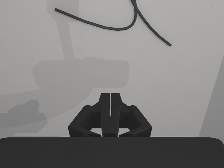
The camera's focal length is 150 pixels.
Is the distance from the camera to the spot at (110, 75) smaller than the distance from the camera to the spot at (115, 36)? Write 1 for yes and 0 for no.
Answer:
0
Give the 3D distance separating the spot at (110, 75) and the spot at (186, 75). Tell me briefly.
Answer:
Estimated: 0.23 meters.
Distance of the spot at (7, 65) relative to the spot at (16, 8)? Tell me briefly.
Answer:
approx 0.15 meters
If I drew a straight line from the spot at (221, 74) to the spot at (3, 50), how long would it be? Tell me briefly.
Answer:
It comes to 0.61 meters.
Camera distance of the spot at (16, 8)? Tell me briefly.
Answer:
It's roughly 0.34 meters from the lens.
Say which is more distant from the camera: the spot at (3, 50) or the spot at (221, 74). Tell me briefly.
Answer:
My answer is the spot at (221, 74).
Let me know the depth of the spot at (7, 65). Tell me briefly.
Answer:
Depth: 0.41 meters.
Where along the depth axis is the spot at (186, 75), counting from the camera? Tell me briefly.
Answer:
That's 0.45 meters.
